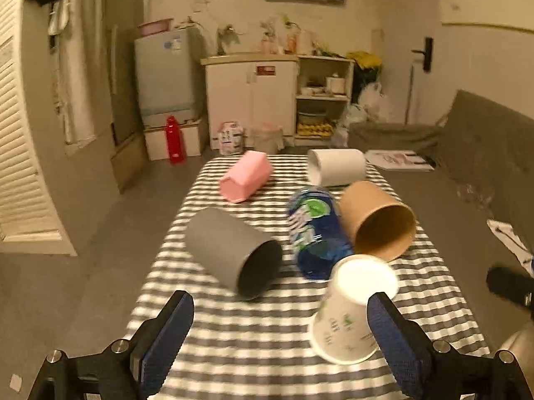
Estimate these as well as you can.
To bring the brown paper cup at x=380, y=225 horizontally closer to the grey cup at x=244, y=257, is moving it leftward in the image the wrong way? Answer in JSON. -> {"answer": "no"}
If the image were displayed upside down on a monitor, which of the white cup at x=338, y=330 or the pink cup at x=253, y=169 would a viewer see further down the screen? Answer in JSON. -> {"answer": "the pink cup"}
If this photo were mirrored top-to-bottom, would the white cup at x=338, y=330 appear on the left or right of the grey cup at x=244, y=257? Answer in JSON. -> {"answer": "right"}
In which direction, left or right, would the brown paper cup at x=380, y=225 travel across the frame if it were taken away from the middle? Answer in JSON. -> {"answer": "right"}
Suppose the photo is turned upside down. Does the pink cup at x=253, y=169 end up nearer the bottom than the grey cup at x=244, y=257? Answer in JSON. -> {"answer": "yes"}
